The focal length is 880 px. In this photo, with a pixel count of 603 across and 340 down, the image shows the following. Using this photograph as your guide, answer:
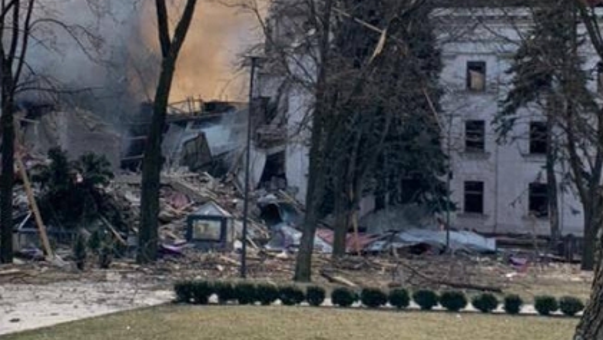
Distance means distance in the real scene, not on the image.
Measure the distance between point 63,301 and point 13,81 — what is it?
950cm

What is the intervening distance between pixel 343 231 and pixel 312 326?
715 inches

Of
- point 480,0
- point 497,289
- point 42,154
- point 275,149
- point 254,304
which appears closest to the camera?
point 254,304

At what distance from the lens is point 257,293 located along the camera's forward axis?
49.4 feet

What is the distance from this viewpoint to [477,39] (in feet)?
117

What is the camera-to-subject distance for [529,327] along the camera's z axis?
512 inches

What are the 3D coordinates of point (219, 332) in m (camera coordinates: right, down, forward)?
(-1.00, 1.98, 10.75)

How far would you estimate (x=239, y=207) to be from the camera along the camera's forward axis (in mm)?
36387

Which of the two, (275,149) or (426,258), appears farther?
(275,149)

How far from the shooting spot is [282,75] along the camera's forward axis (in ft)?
75.1

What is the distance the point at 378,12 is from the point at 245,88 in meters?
7.09

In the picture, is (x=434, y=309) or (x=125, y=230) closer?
(x=434, y=309)

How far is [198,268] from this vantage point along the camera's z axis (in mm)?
22365

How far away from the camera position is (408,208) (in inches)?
1599

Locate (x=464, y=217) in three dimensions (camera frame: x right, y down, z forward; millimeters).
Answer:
(8320, 2414, 46350)

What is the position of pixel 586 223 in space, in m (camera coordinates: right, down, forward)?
(9.82, 1.82, 31.74)

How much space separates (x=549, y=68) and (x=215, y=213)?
10.5 m

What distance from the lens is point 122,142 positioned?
45.6 metres

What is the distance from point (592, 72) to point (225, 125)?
869 inches

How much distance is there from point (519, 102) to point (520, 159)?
28.2ft

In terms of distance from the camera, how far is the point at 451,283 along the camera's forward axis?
21623mm

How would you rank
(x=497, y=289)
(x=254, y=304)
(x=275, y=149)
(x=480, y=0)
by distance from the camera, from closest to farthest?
(x=254, y=304), (x=497, y=289), (x=480, y=0), (x=275, y=149)

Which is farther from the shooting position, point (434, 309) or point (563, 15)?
point (563, 15)
